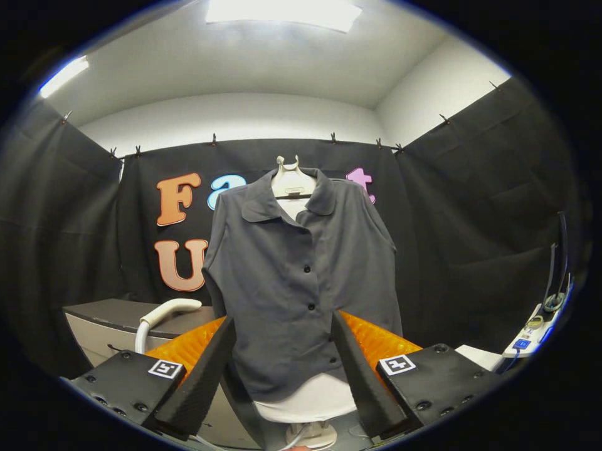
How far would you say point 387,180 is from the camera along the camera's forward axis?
4.175ft

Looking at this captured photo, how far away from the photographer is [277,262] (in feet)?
1.36

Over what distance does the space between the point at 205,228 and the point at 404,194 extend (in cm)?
125.1

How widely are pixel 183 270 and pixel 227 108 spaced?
6.019 feet

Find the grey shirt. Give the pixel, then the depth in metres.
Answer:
[297, 275], 0.408 metres

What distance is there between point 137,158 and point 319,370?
1583mm

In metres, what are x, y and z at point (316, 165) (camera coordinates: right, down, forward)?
(0.102, -0.420, 1.208)

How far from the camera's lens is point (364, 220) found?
0.48 m

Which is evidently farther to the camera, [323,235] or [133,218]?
[133,218]

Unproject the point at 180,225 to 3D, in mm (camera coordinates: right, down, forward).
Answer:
(-658, -8, 996)

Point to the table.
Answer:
(109, 311)

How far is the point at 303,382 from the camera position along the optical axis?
12.58 inches

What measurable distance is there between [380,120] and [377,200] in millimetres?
1770

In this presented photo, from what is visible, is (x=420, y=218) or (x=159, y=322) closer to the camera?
(x=159, y=322)

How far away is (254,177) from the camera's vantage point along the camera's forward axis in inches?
44.63

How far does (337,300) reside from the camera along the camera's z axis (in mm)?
405

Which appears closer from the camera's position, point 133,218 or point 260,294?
point 260,294

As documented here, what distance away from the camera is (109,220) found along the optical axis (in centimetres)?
79.8

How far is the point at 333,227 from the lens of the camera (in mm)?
465
